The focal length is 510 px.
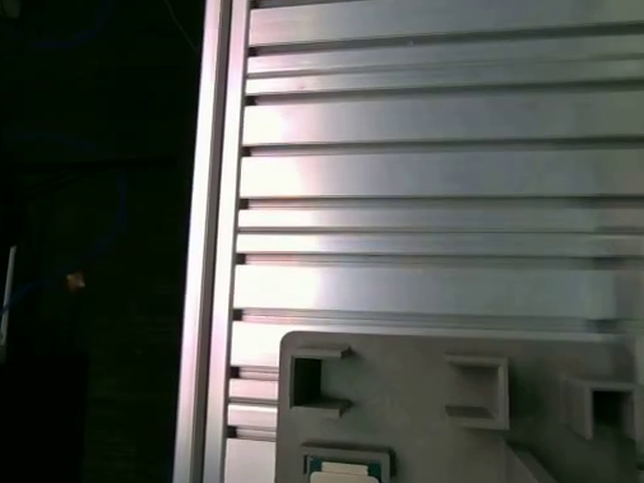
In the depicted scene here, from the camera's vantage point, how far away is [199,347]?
13.57 inches

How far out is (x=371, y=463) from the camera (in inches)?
12.87

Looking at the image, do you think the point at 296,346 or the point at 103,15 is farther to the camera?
the point at 103,15

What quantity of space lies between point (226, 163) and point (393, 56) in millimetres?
137

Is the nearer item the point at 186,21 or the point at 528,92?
the point at 528,92

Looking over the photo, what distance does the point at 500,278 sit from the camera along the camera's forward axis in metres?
0.334

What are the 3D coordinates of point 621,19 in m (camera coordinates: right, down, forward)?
(0.203, -0.150, 0.338)

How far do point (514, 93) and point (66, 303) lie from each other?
1332 mm

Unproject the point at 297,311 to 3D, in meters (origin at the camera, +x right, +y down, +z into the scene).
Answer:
(-0.016, 0.047, 0.343)

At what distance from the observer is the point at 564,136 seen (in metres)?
0.337

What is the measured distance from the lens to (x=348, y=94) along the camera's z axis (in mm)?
345

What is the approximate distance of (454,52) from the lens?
0.343 m

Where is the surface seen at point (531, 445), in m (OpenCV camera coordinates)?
(0.136, 0.133, 0.327)

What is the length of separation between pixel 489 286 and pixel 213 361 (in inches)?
7.56

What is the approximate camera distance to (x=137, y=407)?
1.326 m

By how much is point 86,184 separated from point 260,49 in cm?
116.8

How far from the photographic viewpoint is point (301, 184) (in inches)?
13.51

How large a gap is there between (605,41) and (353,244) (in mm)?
219

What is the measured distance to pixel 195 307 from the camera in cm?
34.8

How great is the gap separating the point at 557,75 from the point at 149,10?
4.531ft

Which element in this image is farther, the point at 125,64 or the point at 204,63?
the point at 125,64
